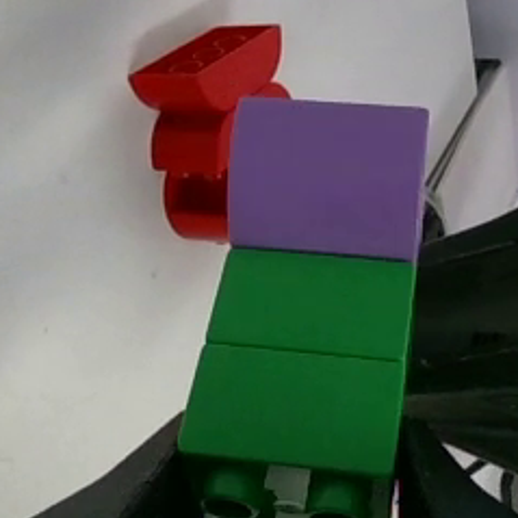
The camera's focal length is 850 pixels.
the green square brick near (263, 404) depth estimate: 12.6 cm
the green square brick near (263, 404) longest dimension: 3.1 cm
